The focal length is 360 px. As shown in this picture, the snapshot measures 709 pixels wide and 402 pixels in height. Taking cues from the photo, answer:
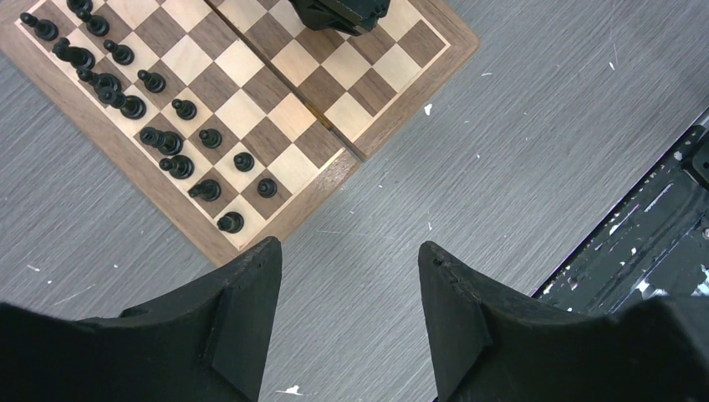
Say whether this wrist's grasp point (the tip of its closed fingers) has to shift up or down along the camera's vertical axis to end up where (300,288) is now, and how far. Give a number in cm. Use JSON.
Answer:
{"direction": "down", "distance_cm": 5.8}

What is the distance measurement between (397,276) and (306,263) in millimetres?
83

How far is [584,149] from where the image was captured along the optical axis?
0.34 metres

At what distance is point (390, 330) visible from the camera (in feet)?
1.07

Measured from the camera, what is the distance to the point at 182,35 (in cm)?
29.0

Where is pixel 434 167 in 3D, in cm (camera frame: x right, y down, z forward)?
(7.3, -3.2, 33.0)

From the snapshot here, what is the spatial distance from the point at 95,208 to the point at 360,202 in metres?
0.23

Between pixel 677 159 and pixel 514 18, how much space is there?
0.21 meters

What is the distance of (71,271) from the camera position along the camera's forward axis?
307 millimetres

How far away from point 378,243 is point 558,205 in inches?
6.84

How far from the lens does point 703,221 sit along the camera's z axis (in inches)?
13.51

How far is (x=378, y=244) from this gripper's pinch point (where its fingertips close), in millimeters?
179

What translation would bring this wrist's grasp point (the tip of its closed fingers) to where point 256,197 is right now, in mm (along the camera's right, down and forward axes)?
(-77, -23, 144)

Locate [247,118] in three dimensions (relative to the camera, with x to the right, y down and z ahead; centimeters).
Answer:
(-8.6, -6.9, 29.3)

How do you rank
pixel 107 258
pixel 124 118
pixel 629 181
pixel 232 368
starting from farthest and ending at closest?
pixel 629 181, pixel 107 258, pixel 124 118, pixel 232 368

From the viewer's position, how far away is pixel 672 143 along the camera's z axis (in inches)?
13.61

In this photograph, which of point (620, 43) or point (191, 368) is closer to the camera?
point (191, 368)

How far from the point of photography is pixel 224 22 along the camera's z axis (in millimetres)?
292

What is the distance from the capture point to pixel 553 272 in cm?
33.8

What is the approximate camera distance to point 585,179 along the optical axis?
1.114 feet

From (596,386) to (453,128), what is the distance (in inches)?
12.13

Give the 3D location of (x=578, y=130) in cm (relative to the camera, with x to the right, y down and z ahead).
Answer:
(21.3, -6.9, 34.0)

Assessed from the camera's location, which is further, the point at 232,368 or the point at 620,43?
the point at 620,43

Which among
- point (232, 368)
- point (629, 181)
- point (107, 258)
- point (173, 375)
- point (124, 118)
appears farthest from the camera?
point (629, 181)

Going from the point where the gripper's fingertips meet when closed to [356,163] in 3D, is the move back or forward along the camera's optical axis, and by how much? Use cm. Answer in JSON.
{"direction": "forward", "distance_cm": 15.1}

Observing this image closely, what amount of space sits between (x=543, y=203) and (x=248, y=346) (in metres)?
0.31

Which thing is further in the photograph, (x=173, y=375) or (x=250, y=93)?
(x=250, y=93)
